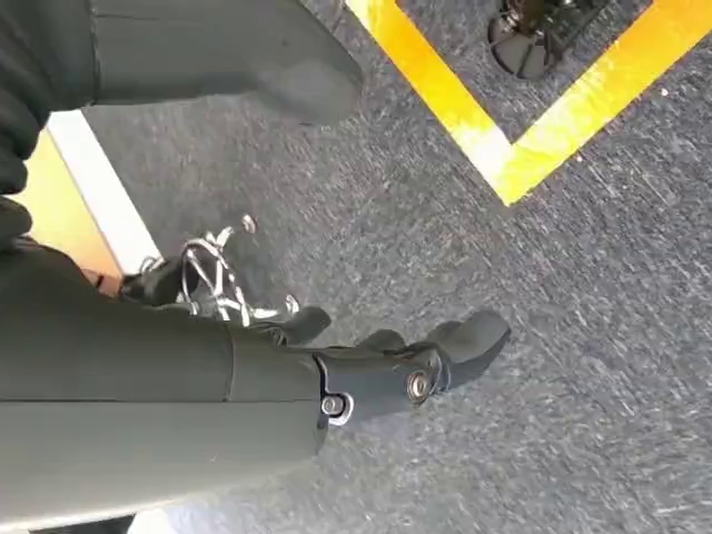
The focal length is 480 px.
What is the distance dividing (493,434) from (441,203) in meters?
0.379

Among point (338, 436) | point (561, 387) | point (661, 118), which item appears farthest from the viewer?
point (338, 436)

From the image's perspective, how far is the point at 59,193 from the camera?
60.50 inches

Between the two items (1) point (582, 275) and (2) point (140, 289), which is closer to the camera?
(1) point (582, 275)

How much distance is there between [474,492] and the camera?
32.44 inches

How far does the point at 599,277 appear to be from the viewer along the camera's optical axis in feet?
1.904

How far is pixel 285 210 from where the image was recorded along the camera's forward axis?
99.1 cm

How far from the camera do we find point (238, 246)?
1149 millimetres

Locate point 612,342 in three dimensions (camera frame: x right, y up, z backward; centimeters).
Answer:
(32.3, -9.5, -59.0)

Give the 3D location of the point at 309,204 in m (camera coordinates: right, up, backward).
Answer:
(-0.087, 0.120, -0.929)

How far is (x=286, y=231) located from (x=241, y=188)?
0.166 metres

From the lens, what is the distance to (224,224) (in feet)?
3.834

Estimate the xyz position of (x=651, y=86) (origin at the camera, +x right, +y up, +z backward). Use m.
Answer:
(0.310, 0.190, -0.490)

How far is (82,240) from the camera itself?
151.1 centimetres

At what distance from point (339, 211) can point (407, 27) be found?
12.90 inches

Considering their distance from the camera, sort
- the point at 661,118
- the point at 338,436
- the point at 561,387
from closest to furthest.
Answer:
the point at 661,118 → the point at 561,387 → the point at 338,436

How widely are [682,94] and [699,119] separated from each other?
0.101 feet

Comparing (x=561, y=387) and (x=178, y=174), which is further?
(x=178, y=174)

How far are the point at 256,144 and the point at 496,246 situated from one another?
0.567 m

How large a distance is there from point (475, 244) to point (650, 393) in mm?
292

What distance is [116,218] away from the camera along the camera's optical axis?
1.539m

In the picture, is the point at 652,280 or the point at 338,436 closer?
the point at 652,280

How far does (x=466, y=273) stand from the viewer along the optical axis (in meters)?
0.716
